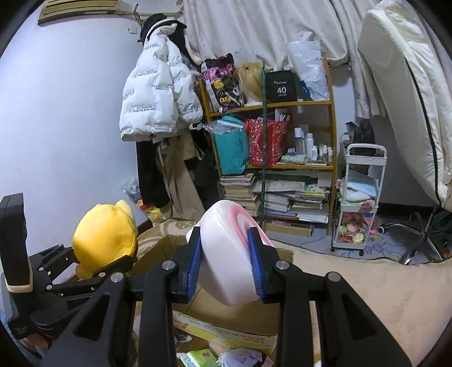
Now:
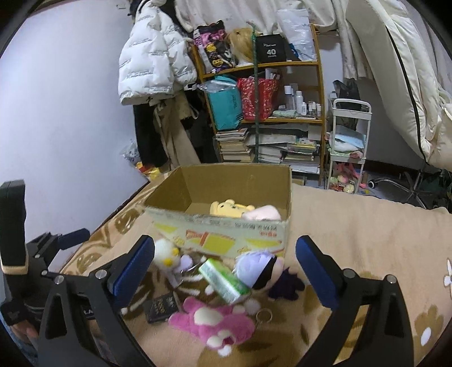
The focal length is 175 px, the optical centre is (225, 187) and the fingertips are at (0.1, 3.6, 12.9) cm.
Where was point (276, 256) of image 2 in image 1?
[263, 356]
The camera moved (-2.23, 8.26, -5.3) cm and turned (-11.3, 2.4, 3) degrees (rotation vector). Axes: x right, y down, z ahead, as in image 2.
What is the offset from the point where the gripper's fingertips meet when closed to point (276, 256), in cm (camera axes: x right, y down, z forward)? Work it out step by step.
In image 1: (263, 356)
Lens distortion: too large to triangulate
Depth by eye: about 23.3 cm
Right of the camera: about 7.4 cm
Down from the camera: about 10.1 cm
From the fingertips = (right, down, depth) - fingertips = (7.4, 10.1, 23.3) - (0.1, 3.6, 12.9) = (7.3, 6.5, 10.4) cm
Between the fingers? no
